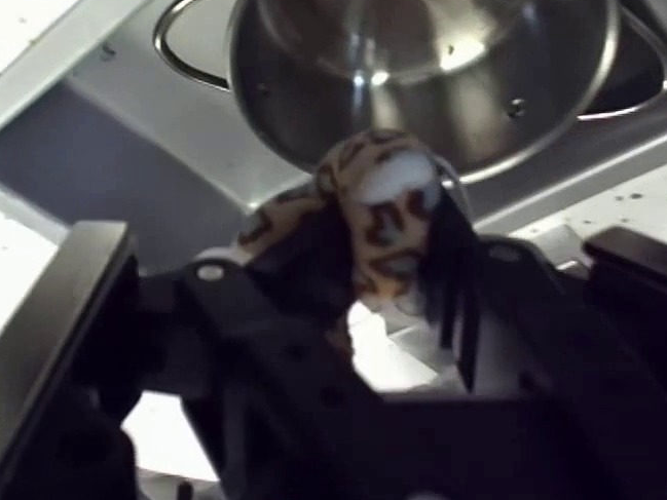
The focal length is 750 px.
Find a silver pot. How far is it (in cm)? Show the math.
Location: (418, 6)
Endpoints: (169, 7), (617, 42)
Span in the image = sqrt((617 - 169)^2 + (42 - 7)^2) = 449 px
Actual span: about 14.4 cm
Distance = focal length * actual span / span in the image = 750 * 14.4 / 449 = 24.1 cm
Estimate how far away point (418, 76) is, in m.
0.28
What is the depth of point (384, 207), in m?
0.14
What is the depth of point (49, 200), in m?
0.32
